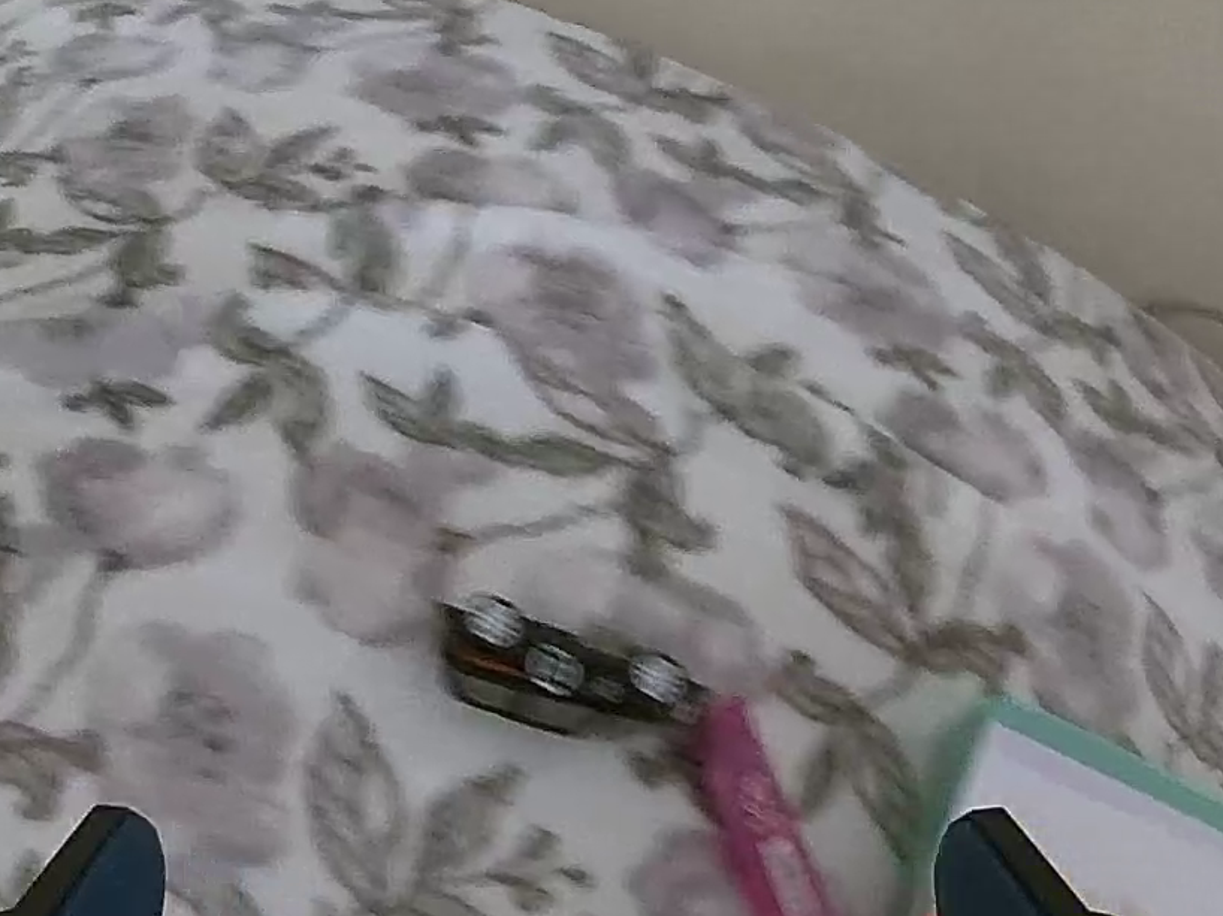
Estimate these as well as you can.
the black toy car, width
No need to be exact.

24 mm.

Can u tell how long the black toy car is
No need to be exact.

65 mm.

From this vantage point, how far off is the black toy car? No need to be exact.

226 mm.

